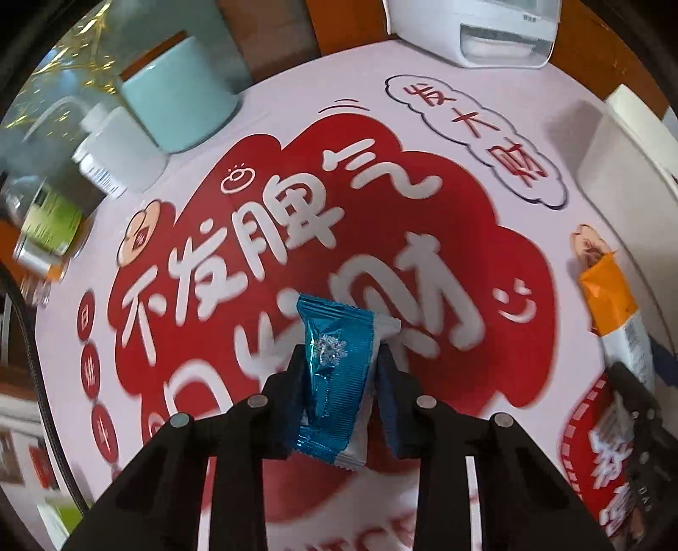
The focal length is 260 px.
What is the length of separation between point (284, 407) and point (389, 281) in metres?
0.09

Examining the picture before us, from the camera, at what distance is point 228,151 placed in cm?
21.5

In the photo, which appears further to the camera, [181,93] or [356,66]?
[356,66]

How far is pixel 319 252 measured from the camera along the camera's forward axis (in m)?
0.16

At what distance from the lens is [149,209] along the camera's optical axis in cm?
21.5

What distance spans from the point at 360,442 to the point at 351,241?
11.1 centimetres

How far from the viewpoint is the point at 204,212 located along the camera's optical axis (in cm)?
19.1

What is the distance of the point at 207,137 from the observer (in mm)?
233

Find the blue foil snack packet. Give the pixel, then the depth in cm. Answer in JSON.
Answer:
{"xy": [335, 322], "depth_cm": 11.0}

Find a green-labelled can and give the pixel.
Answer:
(51,221)

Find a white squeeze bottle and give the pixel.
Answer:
(123, 157)

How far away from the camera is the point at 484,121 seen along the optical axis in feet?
0.58

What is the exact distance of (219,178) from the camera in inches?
7.97

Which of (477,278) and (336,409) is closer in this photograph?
(336,409)

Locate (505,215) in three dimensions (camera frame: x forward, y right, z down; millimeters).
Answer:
(143, 112, -48)

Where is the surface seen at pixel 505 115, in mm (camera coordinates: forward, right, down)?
(176, 168, -172)

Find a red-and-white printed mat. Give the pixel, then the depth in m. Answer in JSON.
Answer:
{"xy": [424, 170], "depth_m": 0.165}

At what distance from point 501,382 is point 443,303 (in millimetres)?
56

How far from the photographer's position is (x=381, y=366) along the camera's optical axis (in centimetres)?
9.9

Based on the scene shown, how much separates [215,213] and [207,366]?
0.12 metres

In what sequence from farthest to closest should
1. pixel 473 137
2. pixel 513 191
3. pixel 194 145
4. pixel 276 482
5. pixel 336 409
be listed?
pixel 194 145 → pixel 473 137 → pixel 513 191 → pixel 276 482 → pixel 336 409

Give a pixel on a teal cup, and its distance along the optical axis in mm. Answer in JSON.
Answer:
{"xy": [178, 98], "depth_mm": 173}
